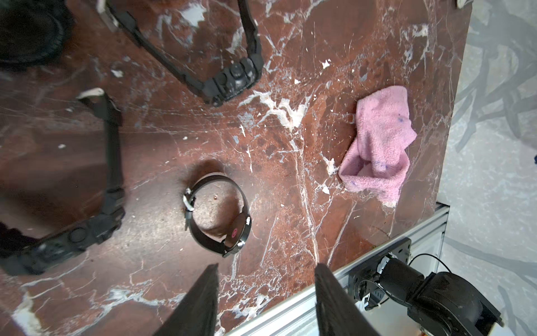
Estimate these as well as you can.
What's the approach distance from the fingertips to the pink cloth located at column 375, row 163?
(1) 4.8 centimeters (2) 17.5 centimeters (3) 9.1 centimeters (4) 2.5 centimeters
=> 2
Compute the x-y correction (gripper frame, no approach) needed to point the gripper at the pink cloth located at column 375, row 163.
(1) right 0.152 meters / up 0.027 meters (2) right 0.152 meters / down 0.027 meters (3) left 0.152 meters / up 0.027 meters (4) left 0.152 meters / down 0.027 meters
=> 2
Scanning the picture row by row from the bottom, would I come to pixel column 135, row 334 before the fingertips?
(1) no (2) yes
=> 2
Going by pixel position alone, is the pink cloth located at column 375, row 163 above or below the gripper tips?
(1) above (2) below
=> 1
